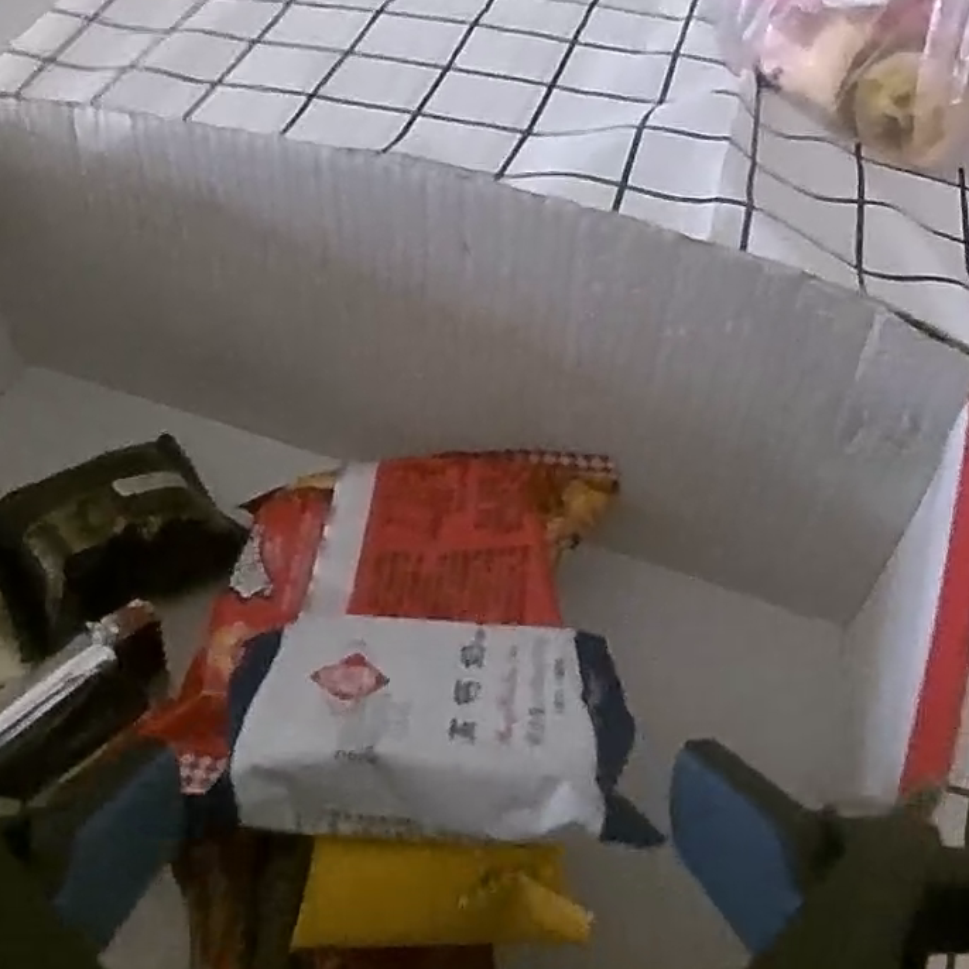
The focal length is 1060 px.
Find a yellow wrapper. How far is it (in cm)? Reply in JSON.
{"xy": [377, 894], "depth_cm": 16.9}
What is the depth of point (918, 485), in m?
0.212
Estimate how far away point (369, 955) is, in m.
0.177
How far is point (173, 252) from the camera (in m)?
0.258
